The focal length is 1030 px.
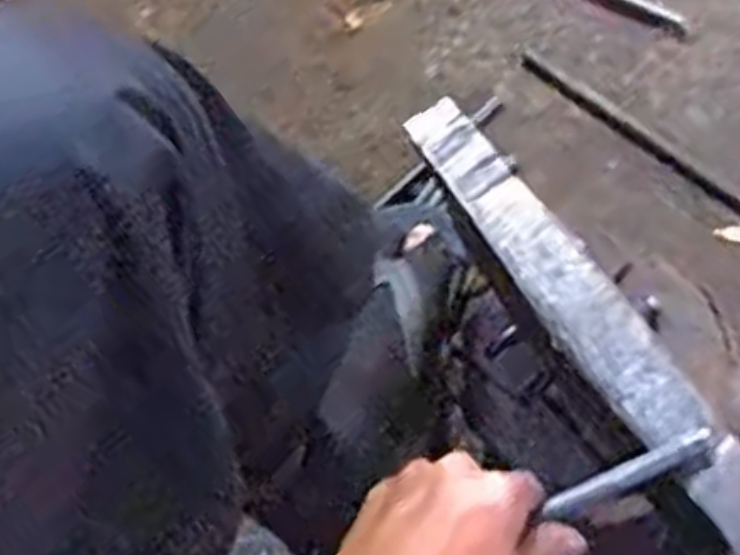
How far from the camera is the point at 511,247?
59.7cm

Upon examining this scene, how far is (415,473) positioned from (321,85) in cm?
61.1

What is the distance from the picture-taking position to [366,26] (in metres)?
1.07

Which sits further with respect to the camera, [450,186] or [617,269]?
[617,269]

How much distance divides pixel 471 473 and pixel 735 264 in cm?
54.3

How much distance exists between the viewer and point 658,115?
1.01 m

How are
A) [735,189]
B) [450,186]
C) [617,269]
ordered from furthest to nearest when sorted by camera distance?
[735,189] > [617,269] > [450,186]

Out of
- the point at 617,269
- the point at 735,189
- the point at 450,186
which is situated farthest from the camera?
the point at 735,189

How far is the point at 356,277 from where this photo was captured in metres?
0.74

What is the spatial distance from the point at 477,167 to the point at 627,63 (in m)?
0.48

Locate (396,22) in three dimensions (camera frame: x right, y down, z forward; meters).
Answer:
(0.028, -0.266, 1.060)

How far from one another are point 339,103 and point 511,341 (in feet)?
1.27

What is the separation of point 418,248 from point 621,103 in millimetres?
378

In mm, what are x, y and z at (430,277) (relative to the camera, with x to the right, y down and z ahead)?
(44, -1, 744)

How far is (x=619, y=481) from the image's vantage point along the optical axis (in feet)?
1.77

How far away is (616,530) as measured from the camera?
0.88m

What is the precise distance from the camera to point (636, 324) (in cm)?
57.7

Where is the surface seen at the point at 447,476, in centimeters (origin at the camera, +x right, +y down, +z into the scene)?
(3.7, 9.3, 49.8)

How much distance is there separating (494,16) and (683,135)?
0.739 feet

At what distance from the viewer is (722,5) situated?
1050 millimetres

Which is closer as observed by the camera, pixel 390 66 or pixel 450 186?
pixel 450 186

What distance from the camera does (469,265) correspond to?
0.74 m
